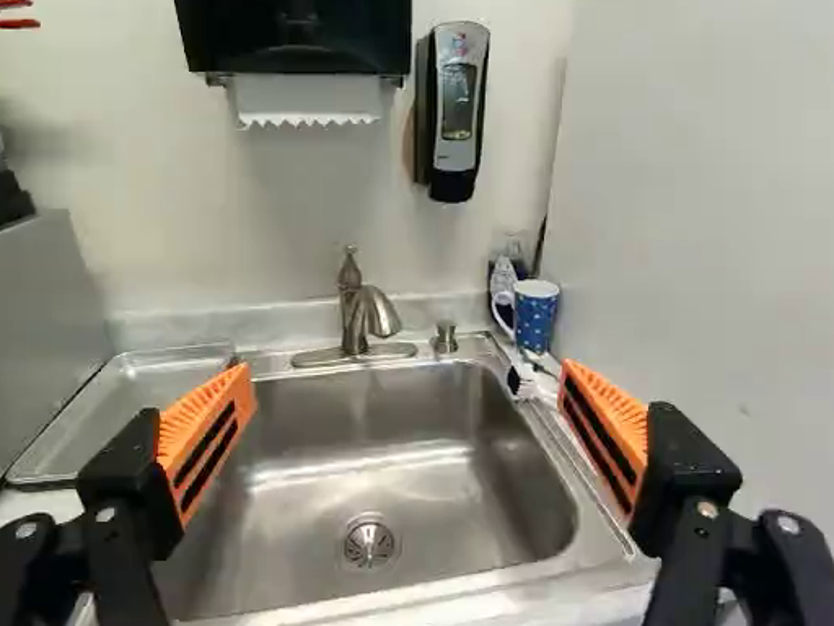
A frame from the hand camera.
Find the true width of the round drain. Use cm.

8.8 cm

